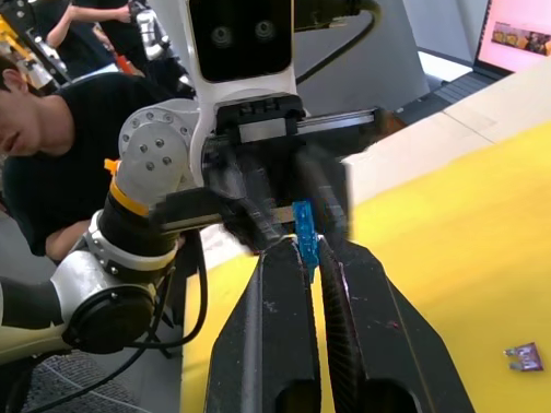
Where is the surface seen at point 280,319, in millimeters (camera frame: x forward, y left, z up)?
(66, -1, -17)

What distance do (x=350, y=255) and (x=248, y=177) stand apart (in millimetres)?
79

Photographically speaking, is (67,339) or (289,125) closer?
(289,125)

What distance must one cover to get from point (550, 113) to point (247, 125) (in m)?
0.490

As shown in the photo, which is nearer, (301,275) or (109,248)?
(301,275)

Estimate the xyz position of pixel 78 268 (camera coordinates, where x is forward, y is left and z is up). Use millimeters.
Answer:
(316, 147, -46)

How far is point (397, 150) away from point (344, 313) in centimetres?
56.0

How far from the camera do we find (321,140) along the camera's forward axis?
18.2 cm

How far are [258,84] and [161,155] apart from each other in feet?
0.334

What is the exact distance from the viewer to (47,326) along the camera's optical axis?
29.7 centimetres

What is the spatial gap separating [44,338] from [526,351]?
0.329 m

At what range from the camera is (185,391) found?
1.219 ft

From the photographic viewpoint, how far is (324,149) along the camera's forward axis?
0.183 meters

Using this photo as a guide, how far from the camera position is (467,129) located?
568 millimetres

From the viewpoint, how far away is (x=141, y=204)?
0.286 metres

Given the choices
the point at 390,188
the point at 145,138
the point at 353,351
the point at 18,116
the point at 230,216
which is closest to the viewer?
the point at 353,351

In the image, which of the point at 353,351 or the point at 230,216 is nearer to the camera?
the point at 353,351

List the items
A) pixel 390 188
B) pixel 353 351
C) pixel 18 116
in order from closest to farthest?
1. pixel 353 351
2. pixel 390 188
3. pixel 18 116

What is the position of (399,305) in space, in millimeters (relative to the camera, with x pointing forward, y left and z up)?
(70, -20, -16)

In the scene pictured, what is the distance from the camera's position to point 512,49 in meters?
1.104

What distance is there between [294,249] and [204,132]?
13.0cm

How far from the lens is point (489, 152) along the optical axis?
48.1 centimetres

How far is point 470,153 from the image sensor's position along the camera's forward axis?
1.628 ft
